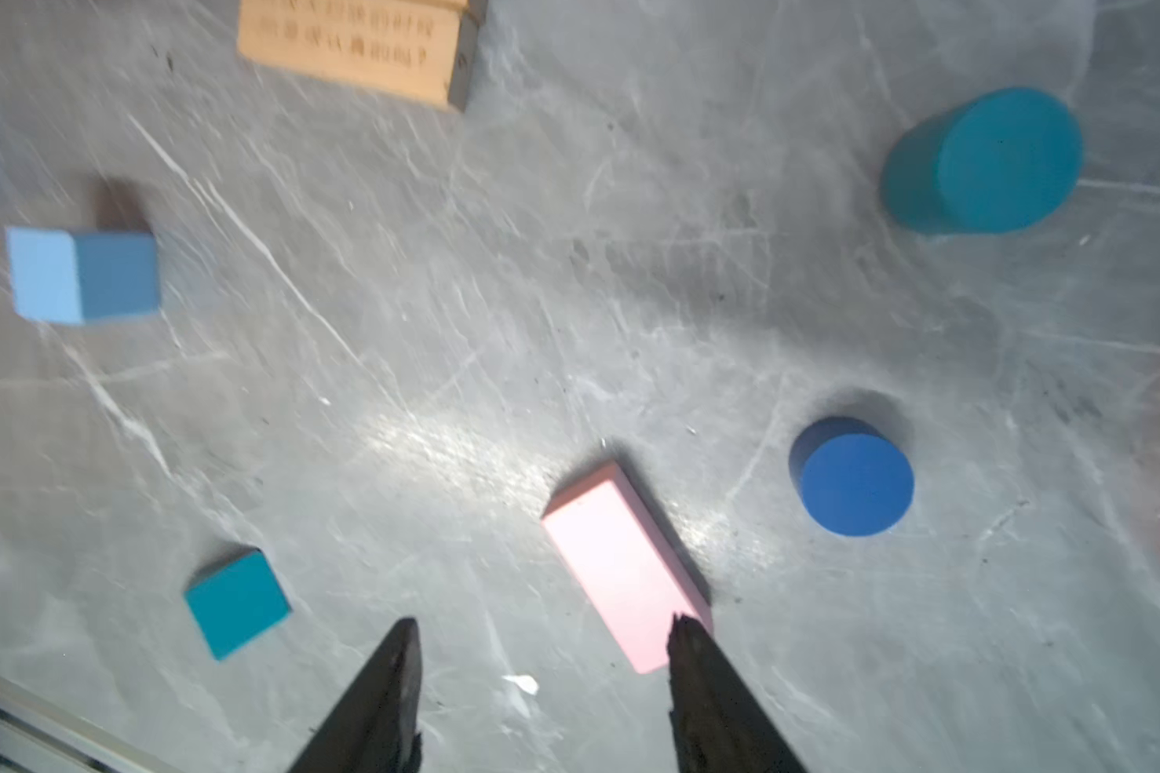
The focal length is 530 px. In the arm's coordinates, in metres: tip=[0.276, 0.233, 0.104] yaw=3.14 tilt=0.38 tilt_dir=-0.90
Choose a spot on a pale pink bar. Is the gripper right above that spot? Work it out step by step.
Pale pink bar: pixel (629, 572)
Going straight down, the gripper lands at: (605, 457)
Offset right in the image ≈ 0.010 m
Offset up in the image ≈ -0.033 m
Image right, in the arm's axes = (cos(yaw), sin(yaw)) = (cos(3.14), sin(3.14)) = (-1.000, 0.002)
Image up, in the arm's axes = (-sin(yaw), cos(yaw)) = (-0.002, -1.000)
Move = offset right · image right + offset up · image up = 0.010 · (-1.000, 0.002) + (-0.033) · (-0.002, -1.000) = (-0.010, 0.033) m
Target = tip + move = (0.276, 0.233) + (-0.010, 0.033) = (0.266, 0.266) m
Length of the move = √((-0.010)² + 0.033²) = 0.034 m
Lined up (within 0.02 m)? 0.034 ≥ 0.02, so no
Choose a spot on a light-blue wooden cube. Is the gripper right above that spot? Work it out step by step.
Light-blue wooden cube: pixel (80, 275)
Going straight down, the gripper lands at: (605, 457)
Offset right in the image ≈ -0.179 m
Offset up in the image ≈ 0.057 m
Image right, in the arm's axes = (cos(yaw), sin(yaw)) = (cos(3.14), sin(3.14)) = (-1.000, 0.002)
Image up, in the arm's axes = (-sin(yaw), cos(yaw)) = (-0.002, -1.000)
Move = offset right · image right + offset up · image up = -0.179 · (-1.000, 0.002) + 0.057 · (-0.002, -1.000) = (0.179, -0.057) m
Target = tip + move = (0.276, 0.233) + (0.179, -0.057) = (0.455, 0.176) m
Length of the move = √(0.179² + (-0.057)²) = 0.188 m
Lined up (within 0.02 m)? 0.188 ≥ 0.02, so no
